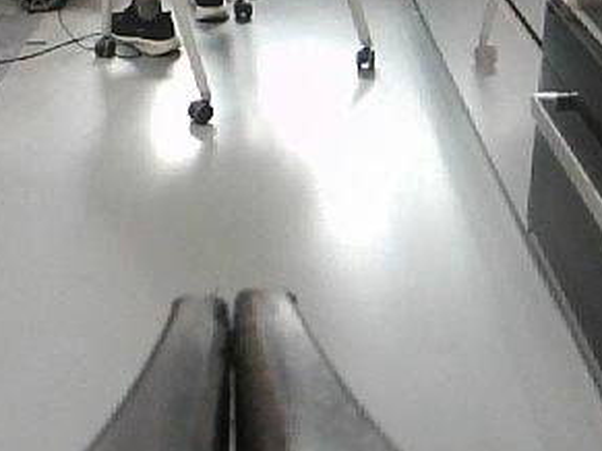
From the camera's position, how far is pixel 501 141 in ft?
6.220

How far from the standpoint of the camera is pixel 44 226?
194.1 cm

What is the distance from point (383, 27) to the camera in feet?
9.270

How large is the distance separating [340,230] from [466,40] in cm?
53.0

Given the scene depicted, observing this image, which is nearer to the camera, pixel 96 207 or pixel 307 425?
pixel 307 425

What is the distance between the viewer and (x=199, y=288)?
176.2 cm

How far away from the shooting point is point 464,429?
1479mm

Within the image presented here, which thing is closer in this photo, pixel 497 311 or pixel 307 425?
pixel 307 425

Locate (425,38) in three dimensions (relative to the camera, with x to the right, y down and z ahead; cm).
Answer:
(33.7, -50.5, 275.6)

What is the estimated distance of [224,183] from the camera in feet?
6.824

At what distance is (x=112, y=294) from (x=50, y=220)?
0.297 meters

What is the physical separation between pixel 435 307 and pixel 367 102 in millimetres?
804

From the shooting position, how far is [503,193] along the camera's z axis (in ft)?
6.331

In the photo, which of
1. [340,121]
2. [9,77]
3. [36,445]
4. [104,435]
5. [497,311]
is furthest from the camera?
[9,77]

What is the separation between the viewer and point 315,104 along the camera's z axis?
2.395m

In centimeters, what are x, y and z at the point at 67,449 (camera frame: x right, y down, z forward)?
(-32.3, 30.7, 144.4)

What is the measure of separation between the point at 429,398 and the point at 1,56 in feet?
5.545

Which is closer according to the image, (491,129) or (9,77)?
(491,129)

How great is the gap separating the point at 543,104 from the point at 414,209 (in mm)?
561

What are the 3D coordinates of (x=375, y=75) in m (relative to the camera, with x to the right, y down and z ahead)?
(0.186, -0.371, 2.535)

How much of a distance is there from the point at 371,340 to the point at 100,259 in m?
0.520

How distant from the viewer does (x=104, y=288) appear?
1763mm

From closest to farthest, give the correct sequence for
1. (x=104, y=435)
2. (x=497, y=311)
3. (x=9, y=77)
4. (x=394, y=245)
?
(x=104, y=435) → (x=497, y=311) → (x=394, y=245) → (x=9, y=77)
